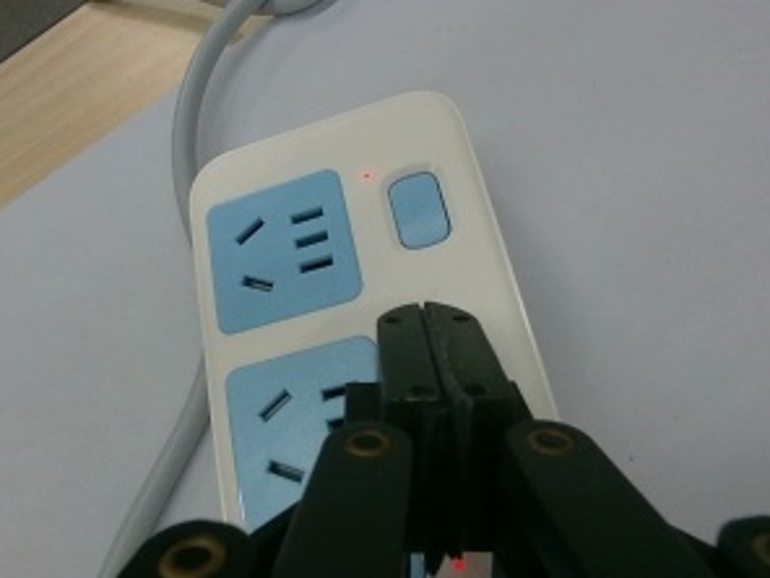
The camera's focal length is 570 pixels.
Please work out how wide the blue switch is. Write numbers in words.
Twelve millimetres
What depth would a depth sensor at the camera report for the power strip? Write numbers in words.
One hundred twenty-seven millimetres
